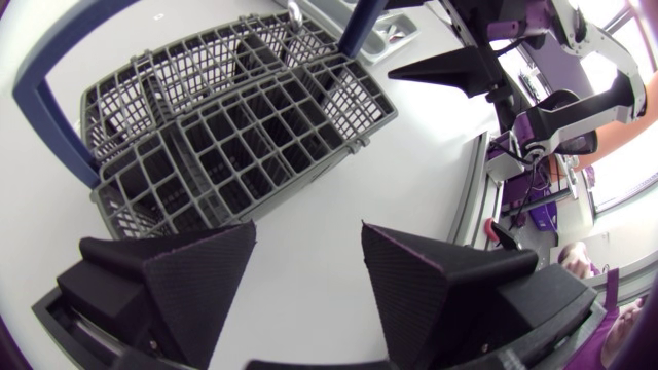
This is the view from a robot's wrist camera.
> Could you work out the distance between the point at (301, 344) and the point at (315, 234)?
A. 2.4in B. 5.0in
B.
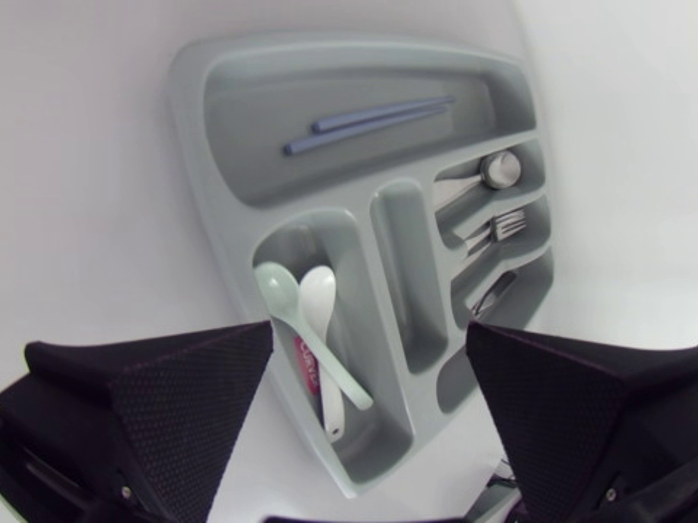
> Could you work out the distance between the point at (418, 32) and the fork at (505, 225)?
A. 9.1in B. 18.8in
A.
